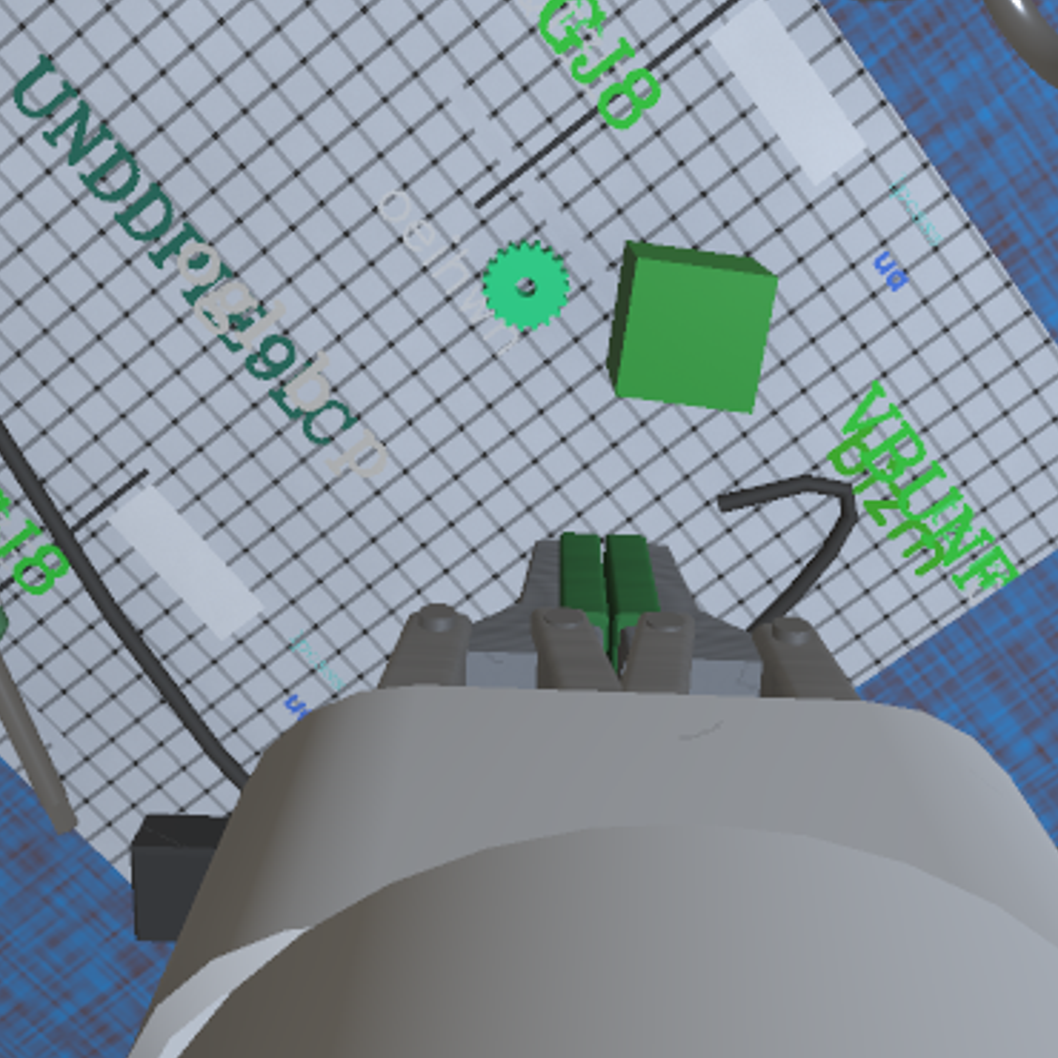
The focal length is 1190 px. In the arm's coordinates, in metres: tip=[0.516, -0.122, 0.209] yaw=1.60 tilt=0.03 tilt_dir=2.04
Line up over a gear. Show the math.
Gear: at (516, 298)
Going straight down, the gripper lands at: (560, 355)
Gap right in the image: about -0.012 m
Gap up in the image: about 0.017 m
Image right, in the arm's axes = (cos(yaw), sin(yaw)) = (cos(1.60), sin(1.60)) = (-0.029, 1.000)
Image up, in the arm's axes = (-sin(yaw), cos(yaw)) = (-1.000, -0.029)
Move = gap right * image right + gap up * image up = -0.012 * (-0.029, 1.000) + 0.017 * (-1.000, -0.029) = (-0.017, -0.012) m
New position = tip + move = (0.516, -0.122) + (-0.017, -0.012) = (0.499, -0.134) m
Distance to move = sqrt((-0.017)^2 + (-0.012)^2) = 0.021 m
Lined up before the move (within 0.02 m)? 0.021 >= 0.02, so no
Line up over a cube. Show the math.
Cube: at (690, 327)
Going straight down, the gripper lands at: (560, 355)
Gap right in the image: about 0.031 m
Gap up in the image: about 0.016 m
Image right, in the arm's axes = (cos(yaw), sin(yaw)) = (cos(1.60), sin(1.60)) = (-0.029, 1.000)
Image up, in the arm's axes = (-sin(yaw), cos(yaw)) = (-1.000, -0.029)
Move = gap right * image right + gap up * image up = 0.031 * (-0.029, 1.000) + 0.016 * (-1.000, -0.029) = (-0.017, 0.031) m
New position = tip + move = (0.516, -0.122) + (-0.017, 0.031) = (0.499, -0.091) m
Distance to move = sqrt((-0.017)^2 + 0.031^2) = 0.035 m
Lined up before the move (within 0.02 m)? 0.035 >= 0.02, so no
